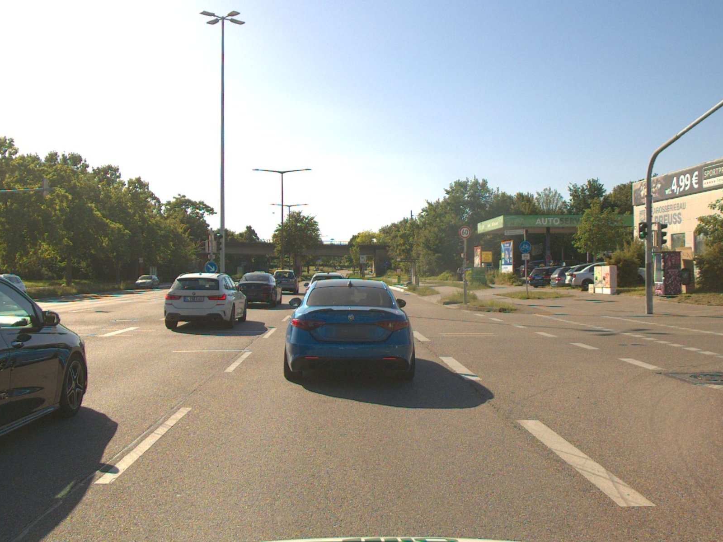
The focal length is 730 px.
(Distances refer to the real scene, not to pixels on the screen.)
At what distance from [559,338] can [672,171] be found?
28.9 metres

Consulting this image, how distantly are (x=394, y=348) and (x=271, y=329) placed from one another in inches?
412

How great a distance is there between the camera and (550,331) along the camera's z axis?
19.3 metres

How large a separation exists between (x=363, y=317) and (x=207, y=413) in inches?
95.9

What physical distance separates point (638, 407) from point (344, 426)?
140 inches

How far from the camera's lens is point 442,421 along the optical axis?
25.1 feet

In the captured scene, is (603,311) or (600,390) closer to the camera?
(600,390)

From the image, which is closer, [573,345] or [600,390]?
[600,390]

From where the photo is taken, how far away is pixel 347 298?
9680 millimetres

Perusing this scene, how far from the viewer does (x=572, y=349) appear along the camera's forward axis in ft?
49.1

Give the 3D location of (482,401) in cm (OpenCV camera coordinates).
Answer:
(148, 152, 894)

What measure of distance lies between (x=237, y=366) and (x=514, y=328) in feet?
35.2

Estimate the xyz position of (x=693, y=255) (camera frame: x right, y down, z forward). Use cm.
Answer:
(1512, -67, 3320)

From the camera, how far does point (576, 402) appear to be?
876 cm

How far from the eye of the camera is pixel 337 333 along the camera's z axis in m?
9.45

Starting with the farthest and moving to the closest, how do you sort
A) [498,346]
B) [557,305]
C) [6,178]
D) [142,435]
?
[6,178], [557,305], [498,346], [142,435]

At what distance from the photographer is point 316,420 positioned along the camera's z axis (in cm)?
772

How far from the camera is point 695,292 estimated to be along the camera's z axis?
31.9 meters

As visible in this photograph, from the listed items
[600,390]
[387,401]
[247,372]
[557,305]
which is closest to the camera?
[387,401]

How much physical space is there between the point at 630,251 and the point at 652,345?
2626 cm

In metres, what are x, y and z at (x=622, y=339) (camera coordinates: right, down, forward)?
(6.03, 1.51, 16.90)

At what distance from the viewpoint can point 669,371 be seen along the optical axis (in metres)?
11.8

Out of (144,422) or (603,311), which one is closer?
(144,422)
